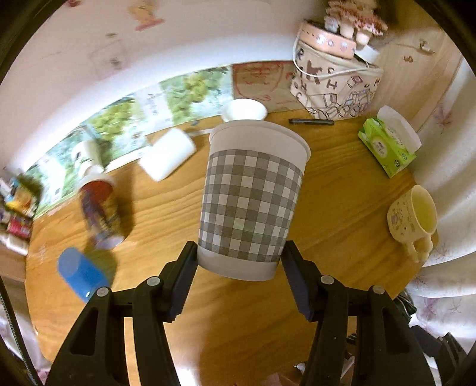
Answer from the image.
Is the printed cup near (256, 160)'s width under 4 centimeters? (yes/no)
No
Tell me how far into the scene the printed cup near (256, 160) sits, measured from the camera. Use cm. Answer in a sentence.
From where the picture was taken, the printed cup near (256, 160) is about 9.3 centimeters away.
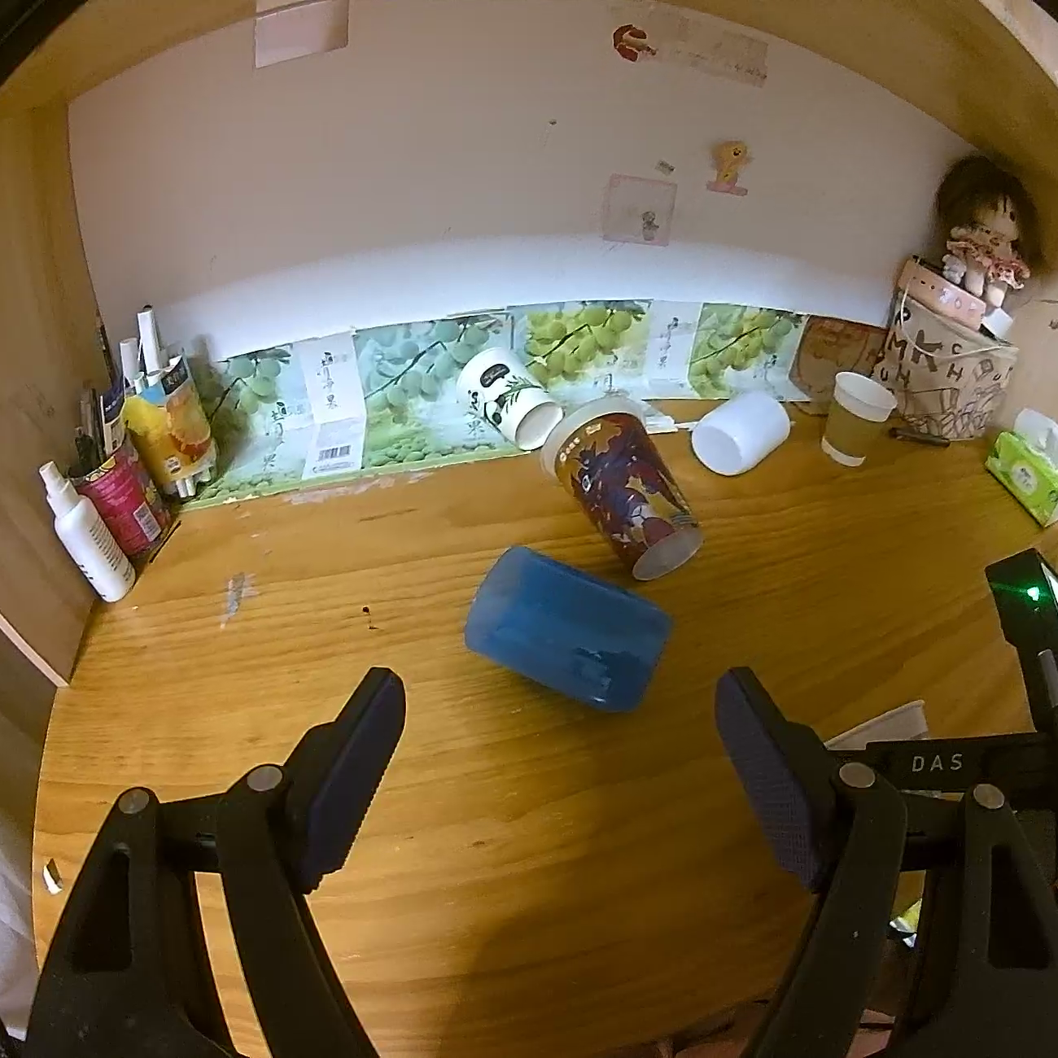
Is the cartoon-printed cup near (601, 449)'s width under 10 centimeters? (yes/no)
Yes
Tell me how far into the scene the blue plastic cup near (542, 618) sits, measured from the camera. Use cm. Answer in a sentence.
From where the picture was taken, the blue plastic cup near (542, 618) is about 25.5 centimeters away.
